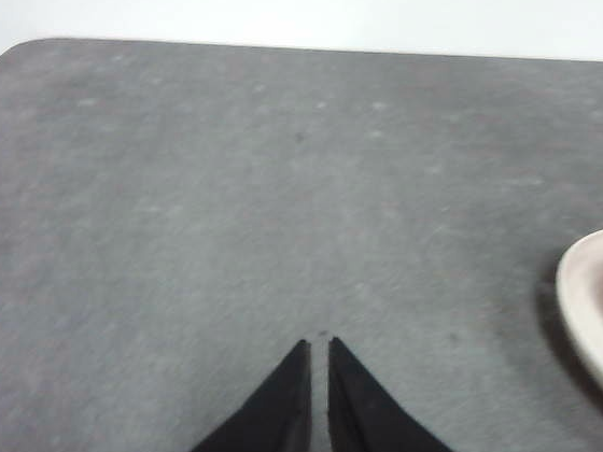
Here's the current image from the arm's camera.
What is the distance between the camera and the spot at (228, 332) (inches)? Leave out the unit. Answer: 10.5
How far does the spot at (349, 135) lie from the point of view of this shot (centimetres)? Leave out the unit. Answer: 47.4
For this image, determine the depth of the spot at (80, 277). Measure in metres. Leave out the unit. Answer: 0.296
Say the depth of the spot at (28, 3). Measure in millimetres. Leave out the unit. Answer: 627
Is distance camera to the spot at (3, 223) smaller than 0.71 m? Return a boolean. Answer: true
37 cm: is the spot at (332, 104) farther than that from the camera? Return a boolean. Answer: true
